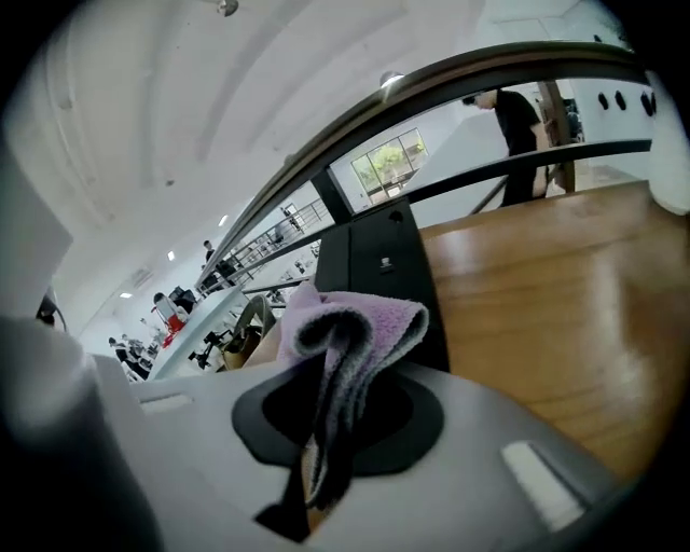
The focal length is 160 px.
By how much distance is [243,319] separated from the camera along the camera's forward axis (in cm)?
94.1

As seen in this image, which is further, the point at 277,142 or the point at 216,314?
the point at 277,142

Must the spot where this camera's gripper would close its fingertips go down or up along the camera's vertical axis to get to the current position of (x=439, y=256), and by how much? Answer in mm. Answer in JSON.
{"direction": "up", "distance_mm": 84}

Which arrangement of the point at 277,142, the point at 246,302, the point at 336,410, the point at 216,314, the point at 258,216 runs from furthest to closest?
the point at 277,142 > the point at 246,302 > the point at 216,314 > the point at 258,216 > the point at 336,410

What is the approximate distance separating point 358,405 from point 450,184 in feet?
1.496

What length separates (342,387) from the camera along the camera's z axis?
7.1cm

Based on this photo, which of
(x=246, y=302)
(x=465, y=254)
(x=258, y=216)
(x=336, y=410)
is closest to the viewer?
(x=336, y=410)

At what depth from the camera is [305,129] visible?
424.2cm

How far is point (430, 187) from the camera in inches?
13.73

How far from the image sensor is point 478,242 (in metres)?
0.220

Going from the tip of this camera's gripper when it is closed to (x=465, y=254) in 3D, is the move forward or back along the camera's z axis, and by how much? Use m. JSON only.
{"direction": "forward", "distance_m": 0.113}

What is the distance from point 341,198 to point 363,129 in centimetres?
19.2

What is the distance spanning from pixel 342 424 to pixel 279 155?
21.408ft

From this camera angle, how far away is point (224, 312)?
92.1 cm

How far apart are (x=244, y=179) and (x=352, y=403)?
6.443 m

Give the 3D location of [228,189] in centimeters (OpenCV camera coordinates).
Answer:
(-380.2, -283.6, 438.7)

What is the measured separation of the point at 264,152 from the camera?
13.832 ft

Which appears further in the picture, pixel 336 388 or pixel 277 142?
pixel 277 142

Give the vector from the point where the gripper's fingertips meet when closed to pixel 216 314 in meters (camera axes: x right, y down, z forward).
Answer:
(-0.800, 0.200, 0.766)

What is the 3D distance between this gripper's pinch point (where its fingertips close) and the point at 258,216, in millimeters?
714

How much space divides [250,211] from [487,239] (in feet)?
2.618

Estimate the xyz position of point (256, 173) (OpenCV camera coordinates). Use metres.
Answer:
(-2.936, -3.446, 4.621)

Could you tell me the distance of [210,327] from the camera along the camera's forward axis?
2.744 feet

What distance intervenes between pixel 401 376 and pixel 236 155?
19.753 ft

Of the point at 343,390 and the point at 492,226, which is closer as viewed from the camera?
the point at 343,390

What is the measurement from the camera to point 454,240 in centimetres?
25.1

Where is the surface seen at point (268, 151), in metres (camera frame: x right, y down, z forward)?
(-2.383, -3.985, 4.267)
